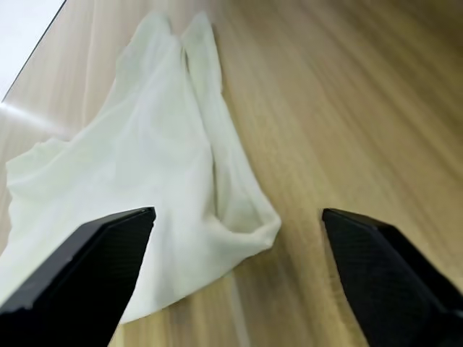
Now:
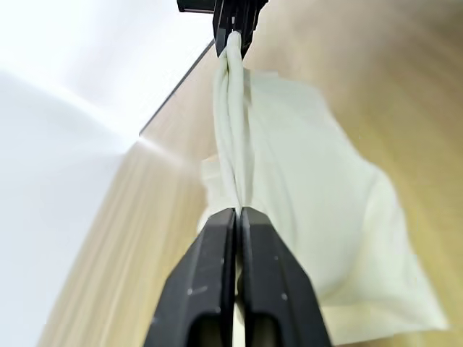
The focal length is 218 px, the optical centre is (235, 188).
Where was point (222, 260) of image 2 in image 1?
on the gripper
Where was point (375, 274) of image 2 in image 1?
[198, 185]
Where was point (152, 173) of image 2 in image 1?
[15, 144]
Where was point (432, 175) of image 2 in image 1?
[249, 86]
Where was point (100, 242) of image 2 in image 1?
out of view
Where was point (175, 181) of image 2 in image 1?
hidden
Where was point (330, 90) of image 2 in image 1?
[182, 14]
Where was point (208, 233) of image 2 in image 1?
on the gripper
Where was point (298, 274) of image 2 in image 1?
on the gripper
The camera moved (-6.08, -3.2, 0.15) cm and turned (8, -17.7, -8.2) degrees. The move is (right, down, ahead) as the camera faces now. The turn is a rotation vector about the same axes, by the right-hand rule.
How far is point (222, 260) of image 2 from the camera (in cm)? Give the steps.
Match in image 1: it moves with the camera, so can't triangulate
Depth ≈ 6.4 cm
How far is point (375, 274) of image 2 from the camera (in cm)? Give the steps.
Match in image 1: (198, 185)
Lens distortion: small
Without the rotation = (198, 185) rotated by (-8, 17.7, 8.2) degrees = (264, 215)
Disparity in x = 264 - 375 = -111 px
Pixels from centre = 264 - 235 = 29 px
Depth = (focal length × move right - pixels from centre × move ahead) / disparity = (218 × (-6.08) - 29 × 0.15) / (-111) = (-1325.44 - 4.35) / (-111) = -1329.79 / (-111) = 12.0 cm
